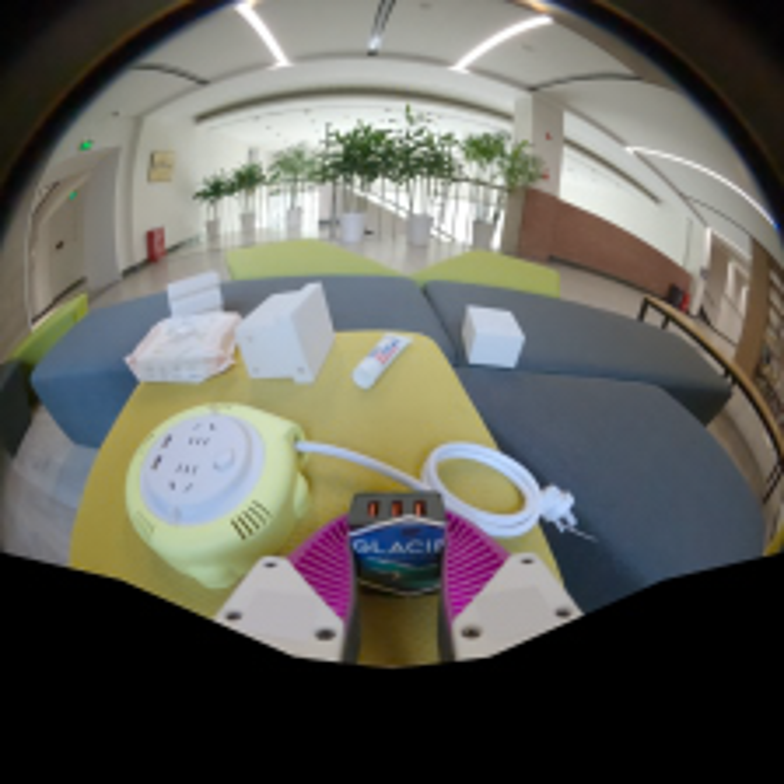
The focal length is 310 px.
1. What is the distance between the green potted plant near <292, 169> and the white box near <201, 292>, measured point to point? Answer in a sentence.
I get 5743 mm.
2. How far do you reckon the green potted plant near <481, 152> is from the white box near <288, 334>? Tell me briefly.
Estimated: 4338 mm.
